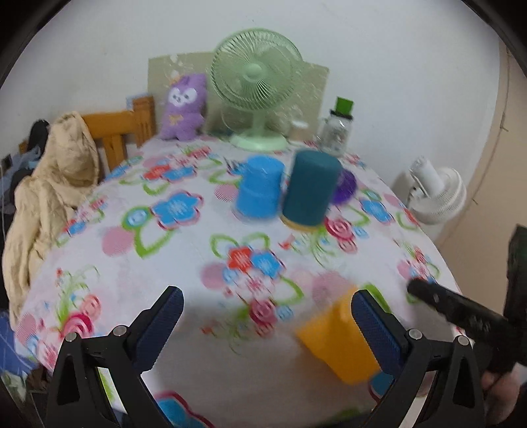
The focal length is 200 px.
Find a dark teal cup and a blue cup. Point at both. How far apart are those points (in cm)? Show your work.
Dark teal cup: pixel (310, 194), depth ≈ 25.5 cm
Blue cup: pixel (260, 189), depth ≈ 26.6 cm
Difference across the image ≈ 6.5 cm
Depth difference = 26.6 − 25.5 = 1.1 cm
Straight-line distance = √(difference across the image² + depth difference²) = √(6.5² + 1.1²) = 6.6 cm
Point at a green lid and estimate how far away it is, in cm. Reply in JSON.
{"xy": [344, 106], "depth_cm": 47.3}
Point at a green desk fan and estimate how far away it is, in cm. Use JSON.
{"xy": [257, 82], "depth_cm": 36.3}
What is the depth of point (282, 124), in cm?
63.2
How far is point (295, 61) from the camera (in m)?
0.335
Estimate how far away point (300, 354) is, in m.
0.165
